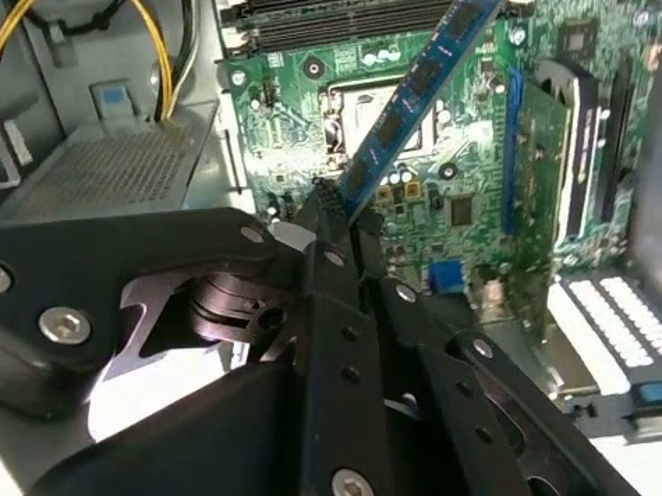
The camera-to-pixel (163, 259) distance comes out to 0.092 meters.
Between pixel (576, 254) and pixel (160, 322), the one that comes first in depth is pixel (160, 322).
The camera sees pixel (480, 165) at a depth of 0.351 meters.
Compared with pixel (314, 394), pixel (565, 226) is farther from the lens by 0.221 meters.
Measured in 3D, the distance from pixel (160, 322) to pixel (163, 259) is 0.018 meters.
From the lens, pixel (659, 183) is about 0.344 meters away.
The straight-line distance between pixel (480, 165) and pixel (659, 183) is 0.106 meters.
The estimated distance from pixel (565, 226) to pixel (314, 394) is 0.255 meters.
